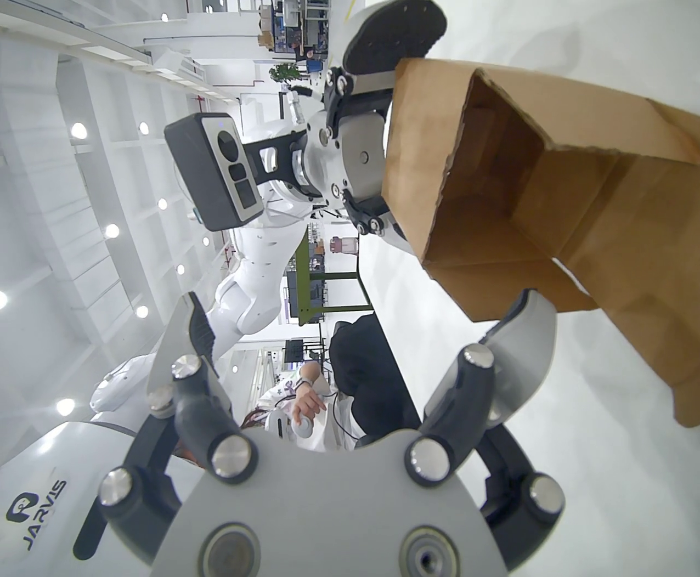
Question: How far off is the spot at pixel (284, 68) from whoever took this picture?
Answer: Close to 407.5 cm.

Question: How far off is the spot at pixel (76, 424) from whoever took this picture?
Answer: Close to 36.3 cm.

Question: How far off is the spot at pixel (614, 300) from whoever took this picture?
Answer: Close to 10.2 cm.

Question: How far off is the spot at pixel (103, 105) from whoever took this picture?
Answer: Close to 348.5 cm.

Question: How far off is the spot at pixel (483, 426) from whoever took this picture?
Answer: Close to 6.5 cm.

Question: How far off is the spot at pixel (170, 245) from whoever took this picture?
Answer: Close to 497.8 cm.

